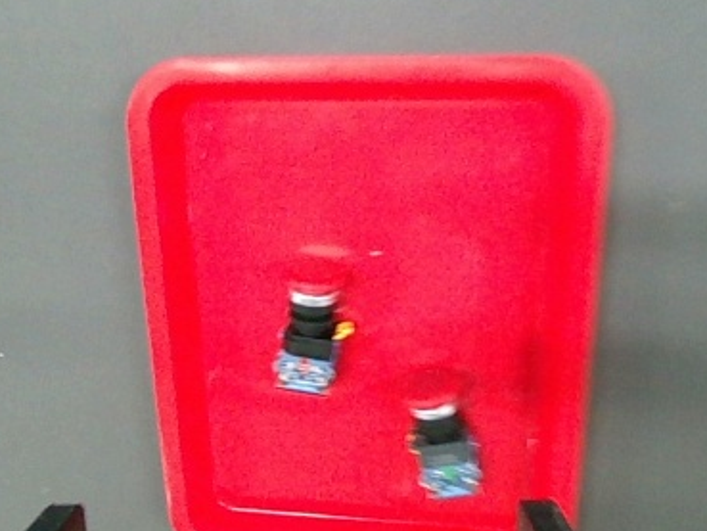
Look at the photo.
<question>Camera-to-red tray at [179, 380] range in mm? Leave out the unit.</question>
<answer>480</answer>
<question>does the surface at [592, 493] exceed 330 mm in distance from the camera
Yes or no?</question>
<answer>Yes.</answer>
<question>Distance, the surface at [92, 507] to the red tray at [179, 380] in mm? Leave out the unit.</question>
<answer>146</answer>
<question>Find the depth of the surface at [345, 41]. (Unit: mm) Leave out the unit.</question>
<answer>419</answer>
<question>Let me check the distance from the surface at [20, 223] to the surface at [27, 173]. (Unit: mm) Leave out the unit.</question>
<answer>34</answer>
